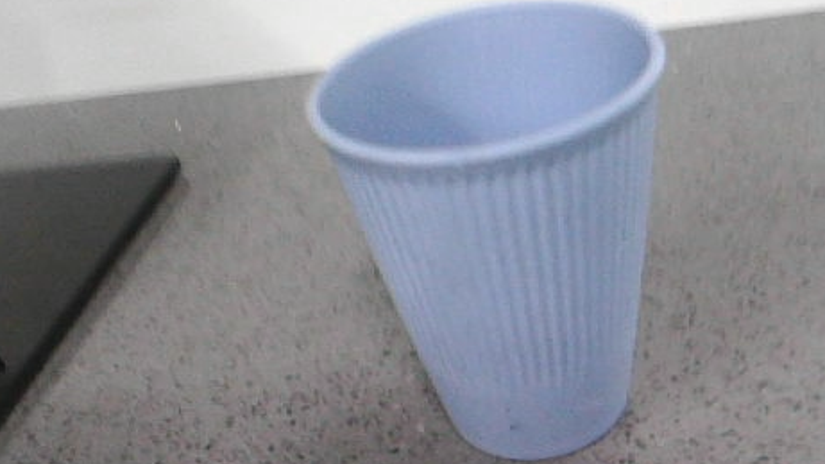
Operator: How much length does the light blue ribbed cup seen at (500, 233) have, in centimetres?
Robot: 11.6cm
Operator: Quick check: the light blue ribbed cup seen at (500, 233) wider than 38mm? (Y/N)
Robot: Y
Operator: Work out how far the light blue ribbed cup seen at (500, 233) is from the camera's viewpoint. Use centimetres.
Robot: 18.7cm
